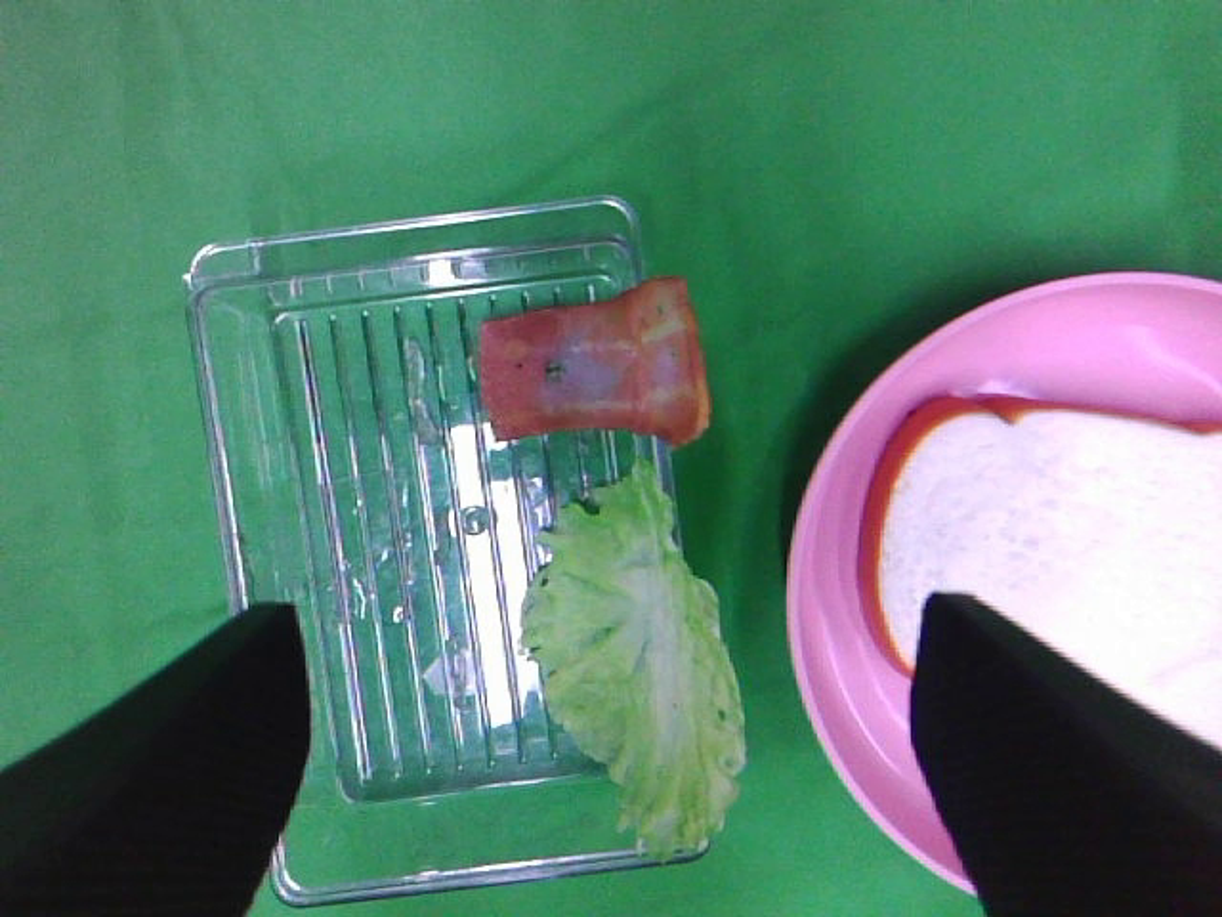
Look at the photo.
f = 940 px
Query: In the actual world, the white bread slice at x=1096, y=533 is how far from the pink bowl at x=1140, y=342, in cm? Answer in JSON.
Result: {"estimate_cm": 6.4}
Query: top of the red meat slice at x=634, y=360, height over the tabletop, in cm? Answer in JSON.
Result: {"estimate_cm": 8.6}
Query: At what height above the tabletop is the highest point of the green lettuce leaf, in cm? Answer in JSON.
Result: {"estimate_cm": 8.4}
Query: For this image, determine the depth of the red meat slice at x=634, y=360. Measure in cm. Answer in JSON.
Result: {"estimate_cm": 27.6}
